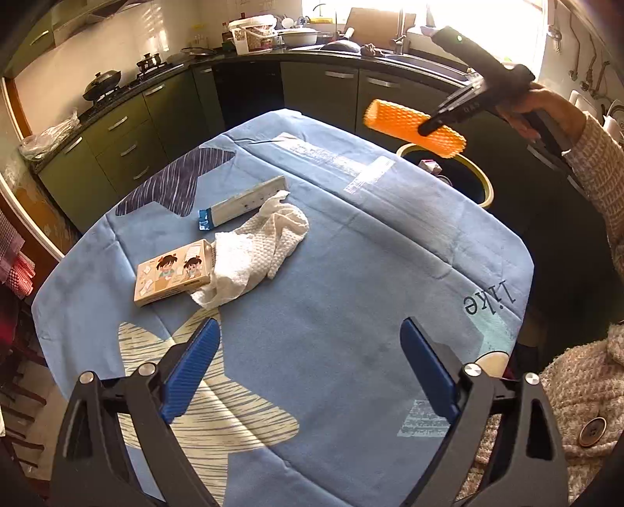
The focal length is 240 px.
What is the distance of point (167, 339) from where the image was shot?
0.694ft

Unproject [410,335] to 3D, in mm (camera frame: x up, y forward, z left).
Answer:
(-37, 100, -46)

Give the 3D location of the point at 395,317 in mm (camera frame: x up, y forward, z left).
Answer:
(-60, 221, -85)

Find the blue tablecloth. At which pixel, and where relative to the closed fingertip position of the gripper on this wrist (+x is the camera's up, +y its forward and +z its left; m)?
(351,273), offset (0.017, 0.119, -0.044)

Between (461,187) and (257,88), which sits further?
(257,88)

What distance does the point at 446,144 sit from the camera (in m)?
0.263

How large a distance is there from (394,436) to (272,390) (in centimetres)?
11.8

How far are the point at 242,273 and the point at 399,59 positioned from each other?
1.212 meters

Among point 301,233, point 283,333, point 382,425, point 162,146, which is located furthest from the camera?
point 162,146

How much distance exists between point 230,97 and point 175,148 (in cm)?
63.4

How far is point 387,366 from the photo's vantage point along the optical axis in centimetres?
19.4

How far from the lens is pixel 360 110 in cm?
81.2

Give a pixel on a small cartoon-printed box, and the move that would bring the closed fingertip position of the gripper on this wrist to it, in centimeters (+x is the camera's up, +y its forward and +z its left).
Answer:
(174, 273), offset (1.5, 10.7, 15.1)

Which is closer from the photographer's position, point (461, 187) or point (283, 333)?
point (283, 333)

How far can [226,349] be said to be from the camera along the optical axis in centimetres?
20.8

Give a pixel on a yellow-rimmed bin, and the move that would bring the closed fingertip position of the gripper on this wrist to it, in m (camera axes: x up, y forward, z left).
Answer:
(482, 183), offset (0.200, 0.296, -0.395)

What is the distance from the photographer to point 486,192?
408 millimetres

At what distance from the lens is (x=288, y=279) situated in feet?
0.815

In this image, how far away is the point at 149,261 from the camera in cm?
25.0

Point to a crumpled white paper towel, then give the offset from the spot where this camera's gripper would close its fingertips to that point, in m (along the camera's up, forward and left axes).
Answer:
(257, 250), offset (0.041, 0.117, 0.054)

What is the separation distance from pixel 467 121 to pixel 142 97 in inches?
69.91
